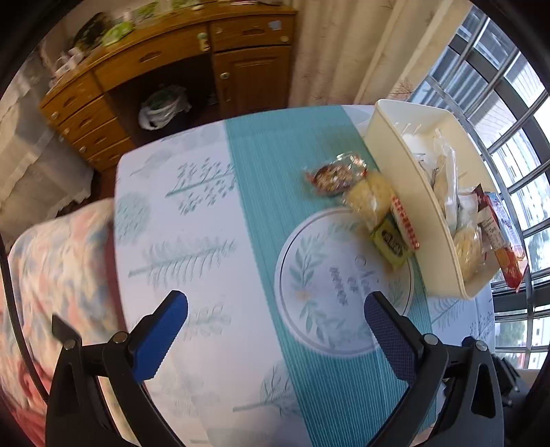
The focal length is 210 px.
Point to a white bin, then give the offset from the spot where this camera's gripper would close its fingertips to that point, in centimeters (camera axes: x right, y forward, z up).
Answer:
(406, 179), offset (18.3, 11.5, 11.0)

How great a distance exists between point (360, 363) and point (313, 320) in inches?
3.75

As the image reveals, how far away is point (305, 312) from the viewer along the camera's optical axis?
24.5cm

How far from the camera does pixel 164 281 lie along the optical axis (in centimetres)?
24.5

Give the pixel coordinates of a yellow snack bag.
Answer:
(370,198)

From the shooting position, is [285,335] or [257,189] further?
[257,189]

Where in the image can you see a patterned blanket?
(52, 268)

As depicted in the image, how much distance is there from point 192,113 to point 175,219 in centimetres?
111.5

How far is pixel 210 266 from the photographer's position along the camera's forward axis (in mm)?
254

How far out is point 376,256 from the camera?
0.269m

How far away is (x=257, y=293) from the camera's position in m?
0.248

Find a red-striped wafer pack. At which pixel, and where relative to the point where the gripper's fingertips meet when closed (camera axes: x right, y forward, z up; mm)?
(406, 220), offset (160, 90, 50)

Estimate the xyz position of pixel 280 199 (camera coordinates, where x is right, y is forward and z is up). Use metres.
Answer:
(0.009, 0.285, 0.046)

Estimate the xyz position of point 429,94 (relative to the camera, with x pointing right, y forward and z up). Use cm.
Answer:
(49.3, 42.2, 44.2)

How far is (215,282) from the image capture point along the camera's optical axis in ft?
0.817

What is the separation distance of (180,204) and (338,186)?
0.712 feet

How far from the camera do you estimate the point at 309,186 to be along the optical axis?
0.961ft

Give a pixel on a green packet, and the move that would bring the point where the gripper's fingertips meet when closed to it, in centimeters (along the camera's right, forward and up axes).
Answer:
[390, 242], offset (15.8, 12.6, 2.2)

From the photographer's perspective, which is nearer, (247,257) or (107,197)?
(247,257)

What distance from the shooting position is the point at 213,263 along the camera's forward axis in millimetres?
255

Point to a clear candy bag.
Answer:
(332, 175)

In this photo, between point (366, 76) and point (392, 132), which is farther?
point (366, 76)

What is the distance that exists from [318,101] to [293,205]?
0.634 meters
